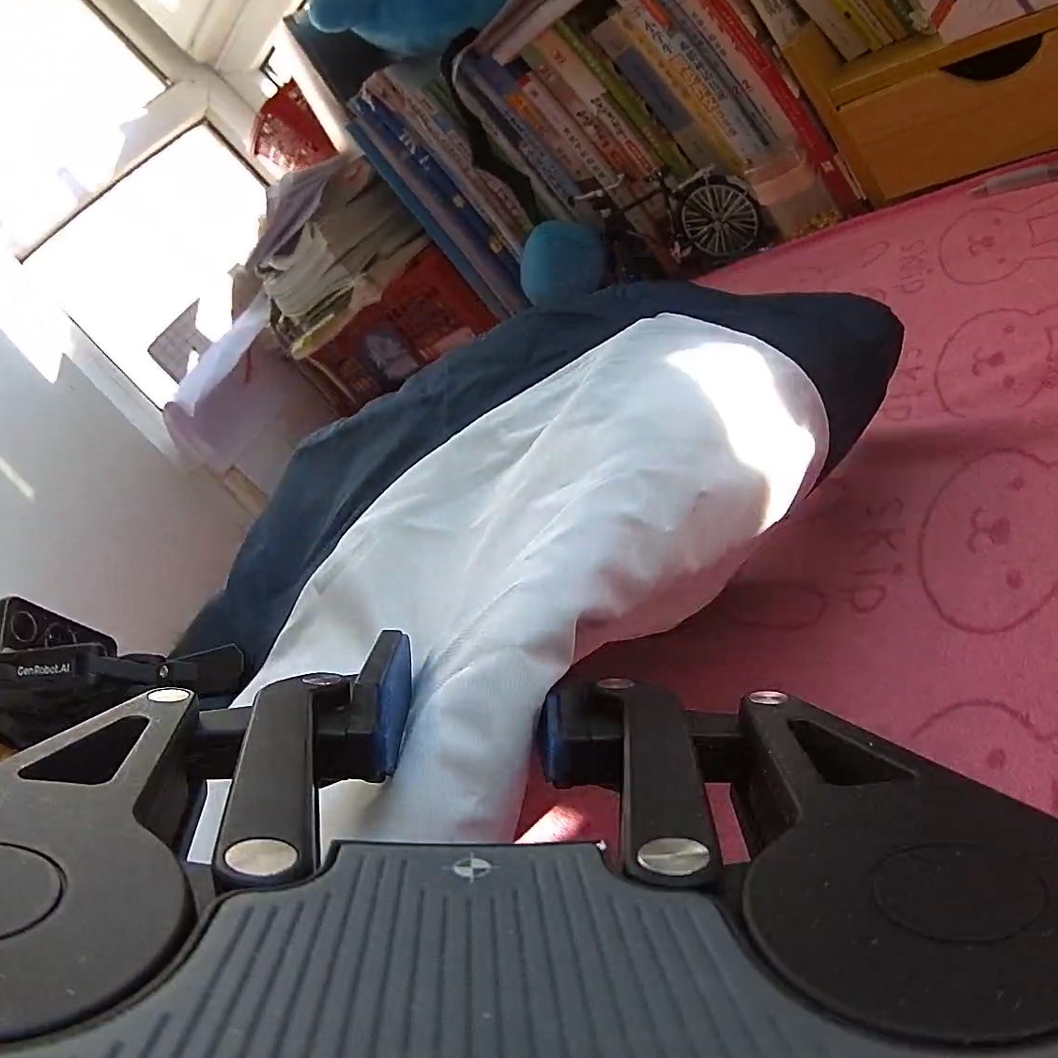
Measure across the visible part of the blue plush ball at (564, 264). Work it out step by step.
Physical span ~ 6.9 cm
Endpoints: (521, 264), (605, 264)
Span in pixels = 605 - 521 = 84 px
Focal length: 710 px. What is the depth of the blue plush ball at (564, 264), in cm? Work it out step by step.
Distance = focal length * physical span / span in pixels = 710 * 6.9 / 84 = 58.3 cm
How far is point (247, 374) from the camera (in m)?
0.89
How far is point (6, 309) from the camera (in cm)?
71.1
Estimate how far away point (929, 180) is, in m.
0.34
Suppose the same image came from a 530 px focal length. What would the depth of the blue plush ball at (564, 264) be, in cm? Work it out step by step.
Distance = focal length * physical span / span in pixels = 530 * 6.9 / 84 = 43.5 cm
